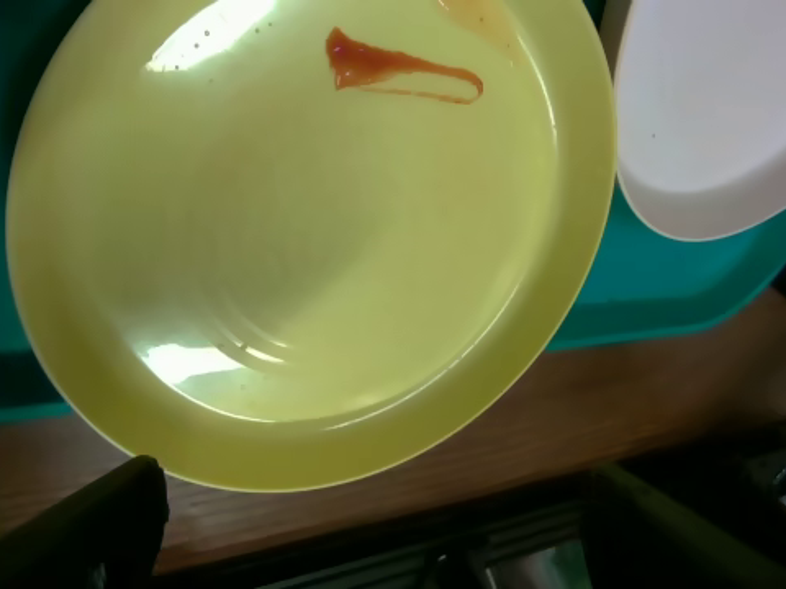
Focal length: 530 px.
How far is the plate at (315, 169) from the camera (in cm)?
16.6
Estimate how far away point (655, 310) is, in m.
0.29
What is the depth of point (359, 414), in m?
0.21
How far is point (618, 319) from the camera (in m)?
0.27
